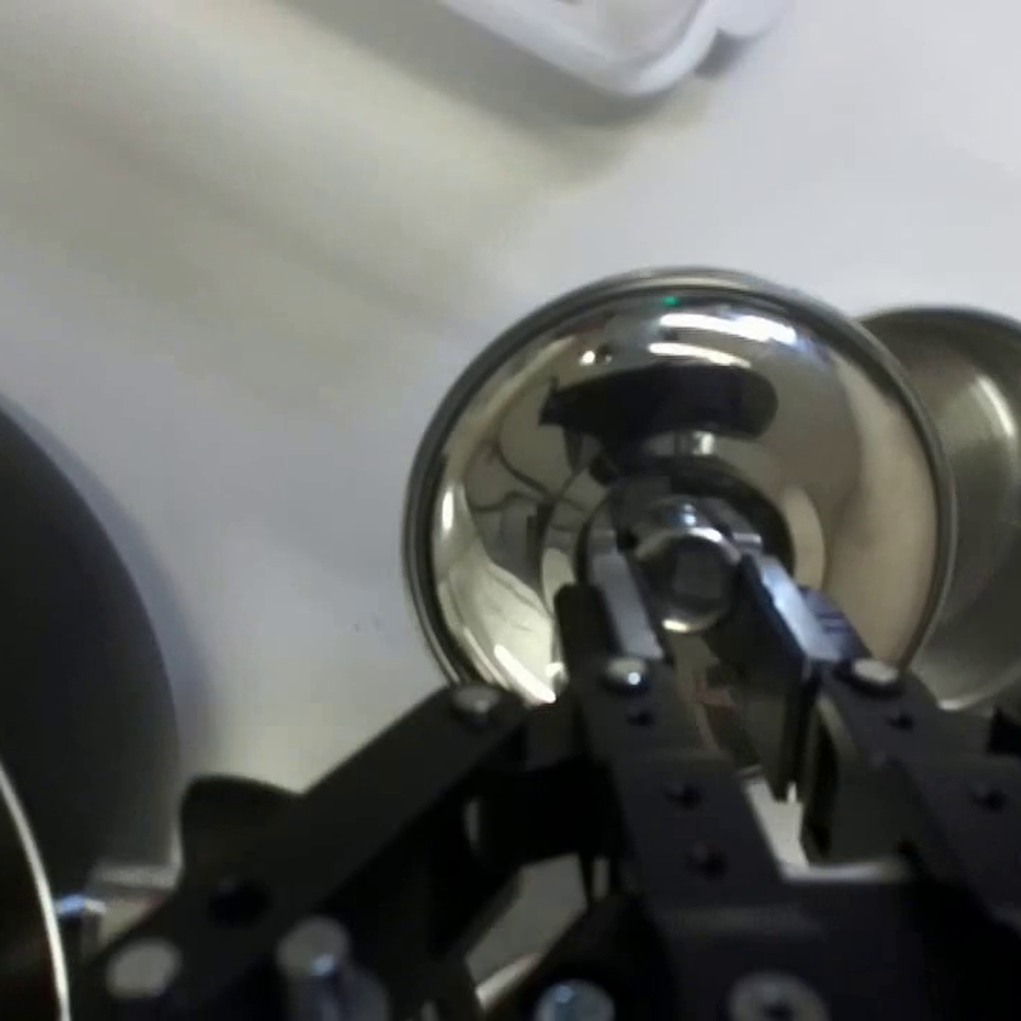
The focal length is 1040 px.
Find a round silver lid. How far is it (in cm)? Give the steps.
Position in the image: (691, 377)
Opposite edges: (406, 507), (940, 449)
Apparent span = sqrt((940 - 406)^2 + (507 - 449)^2) = 537 px
Physical span: about 9.5 cm
Distance = focal length * physical span / apparent span = 1040 * 9.5 / 537 = 18.4 cm
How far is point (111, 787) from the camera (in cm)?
20.4
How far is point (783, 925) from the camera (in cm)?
8.1
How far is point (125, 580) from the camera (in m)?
0.253
